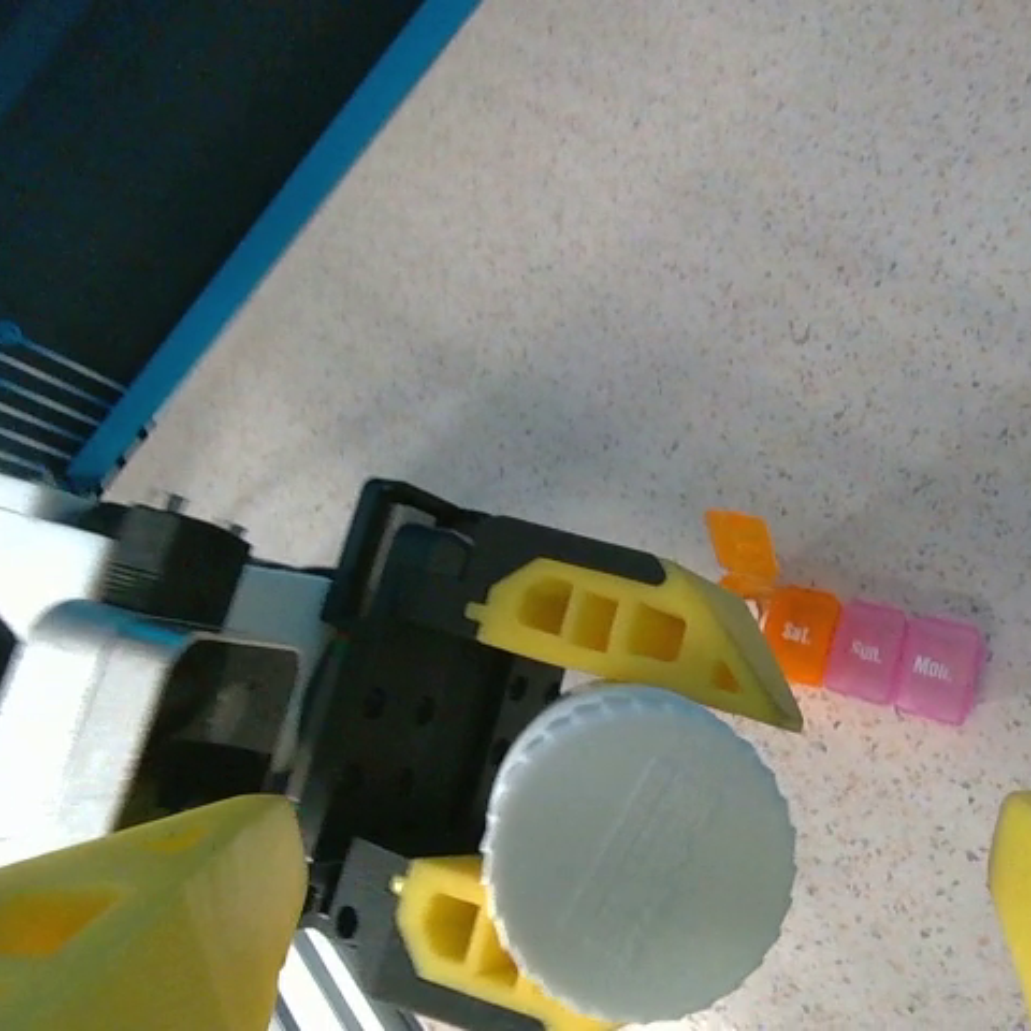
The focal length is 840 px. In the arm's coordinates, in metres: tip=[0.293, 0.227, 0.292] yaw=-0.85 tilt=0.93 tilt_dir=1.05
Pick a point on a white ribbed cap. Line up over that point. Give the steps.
White ribbed cap: pixel (641, 838)
Spot straight below the gripper: (698, 842)
Error right in the image ≈ -0.006 m
Error up in the image ≈ 0.000 m
Image right, in the arm's axes = (cos(yaw), sin(yaw)) = (cos(-0.85), sin(-0.85)) = (0.660, -0.751)
Image up, in the arm's axes = (-sin(yaw), cos(yaw)) = (0.751, 0.660)
Move = error right * image right + error up * image up = -0.006 * (0.660, -0.751) + 0.000 * (0.751, 0.660) = (-0.004, 0.005) m
Goal = tip + move = (0.293, 0.227) + (-0.004, 0.005) = (0.289, 0.232) m
Distance to move = sqrt((-0.004)^2 + 0.005^2) = 0.006 m
Lined up to begin with (within 0.02 m)? 0.006 < 0.02, so yes
